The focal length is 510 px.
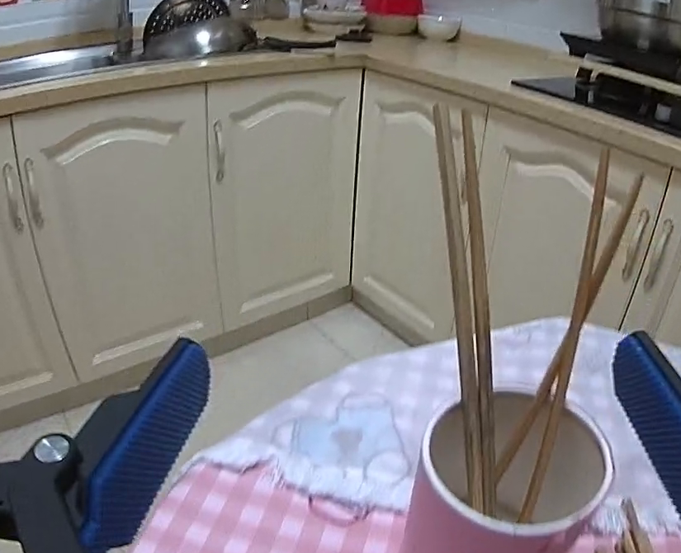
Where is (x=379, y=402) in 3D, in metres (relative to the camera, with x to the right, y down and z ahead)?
(0.026, 0.091, 0.357)

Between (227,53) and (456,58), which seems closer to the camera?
(227,53)

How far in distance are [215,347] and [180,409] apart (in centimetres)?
131.4

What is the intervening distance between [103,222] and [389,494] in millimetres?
928

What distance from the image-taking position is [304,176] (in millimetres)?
1285

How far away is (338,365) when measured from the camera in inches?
54.84

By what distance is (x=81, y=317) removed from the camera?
3.529ft

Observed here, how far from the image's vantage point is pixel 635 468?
28.8 centimetres

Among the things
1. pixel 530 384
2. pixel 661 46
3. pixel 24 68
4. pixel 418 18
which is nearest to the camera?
pixel 530 384

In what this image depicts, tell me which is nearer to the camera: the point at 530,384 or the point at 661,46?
the point at 530,384

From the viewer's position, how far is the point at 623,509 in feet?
0.85

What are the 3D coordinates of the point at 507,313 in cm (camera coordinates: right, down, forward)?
(37.3, 8.9, 110.8)

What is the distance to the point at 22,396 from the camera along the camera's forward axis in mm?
1050

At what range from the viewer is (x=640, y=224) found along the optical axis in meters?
0.78

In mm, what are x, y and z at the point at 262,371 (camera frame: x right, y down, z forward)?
(-215, 261, 1362)

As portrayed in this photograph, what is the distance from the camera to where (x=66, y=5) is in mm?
1178

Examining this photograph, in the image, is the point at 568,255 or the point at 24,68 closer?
the point at 568,255

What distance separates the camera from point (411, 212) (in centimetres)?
126.2

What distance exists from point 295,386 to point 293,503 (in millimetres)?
1051

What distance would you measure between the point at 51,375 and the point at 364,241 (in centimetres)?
93.9

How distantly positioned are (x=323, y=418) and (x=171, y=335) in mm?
1017

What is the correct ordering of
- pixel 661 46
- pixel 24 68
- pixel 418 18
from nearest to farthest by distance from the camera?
pixel 661 46
pixel 24 68
pixel 418 18

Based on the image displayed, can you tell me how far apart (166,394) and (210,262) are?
1173mm
